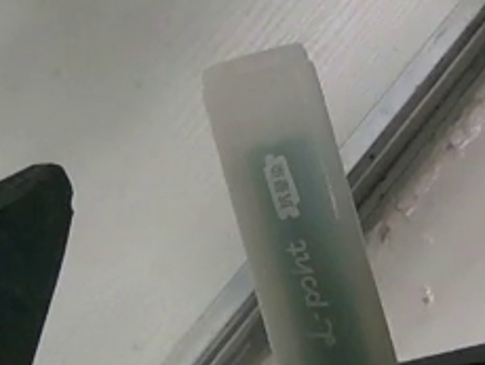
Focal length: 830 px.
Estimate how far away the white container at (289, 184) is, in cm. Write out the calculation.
Physical size ≈ 2.2 cm
Opposite edges: (248, 250), (358, 220)
Size in pixels = √((358 − 248)² + (250 − 220)²) = 114 px
Depth = focal length × physical size / size in pixels = 830 × 2.2 / 114 = 16.0 cm
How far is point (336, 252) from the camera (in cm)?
15.7
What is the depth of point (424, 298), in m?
0.435
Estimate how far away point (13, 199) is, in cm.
12.6
